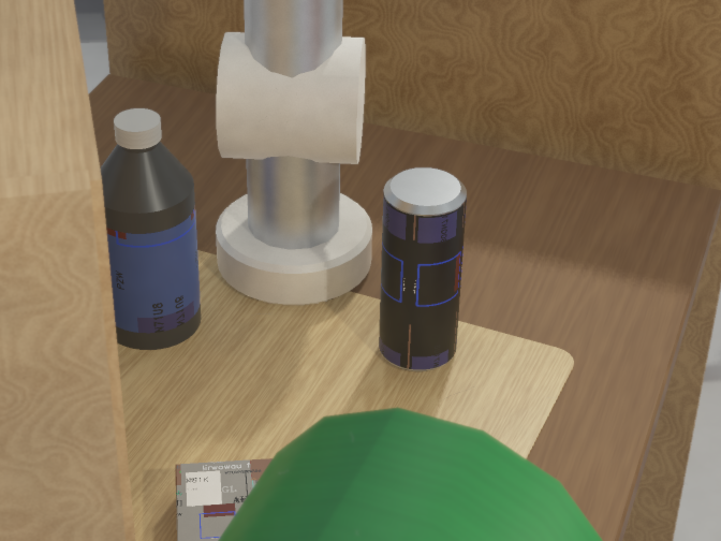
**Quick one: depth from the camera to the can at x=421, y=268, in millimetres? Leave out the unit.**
1003

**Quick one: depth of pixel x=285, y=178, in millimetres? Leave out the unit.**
1076

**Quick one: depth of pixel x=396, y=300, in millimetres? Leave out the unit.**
1025

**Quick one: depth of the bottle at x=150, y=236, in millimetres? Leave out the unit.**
1017

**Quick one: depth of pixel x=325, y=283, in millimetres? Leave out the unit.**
1106

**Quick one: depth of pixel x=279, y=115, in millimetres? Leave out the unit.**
1038

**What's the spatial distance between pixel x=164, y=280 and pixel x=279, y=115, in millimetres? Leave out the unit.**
134

